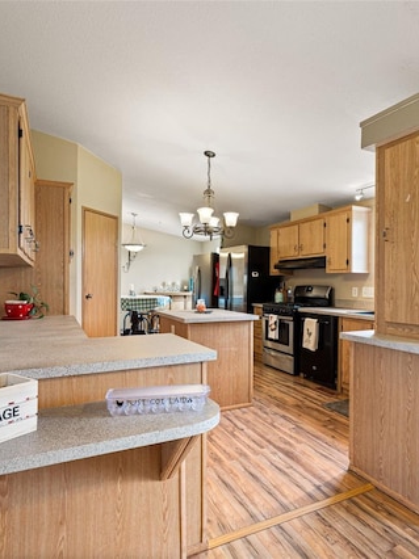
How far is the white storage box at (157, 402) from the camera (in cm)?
117.9
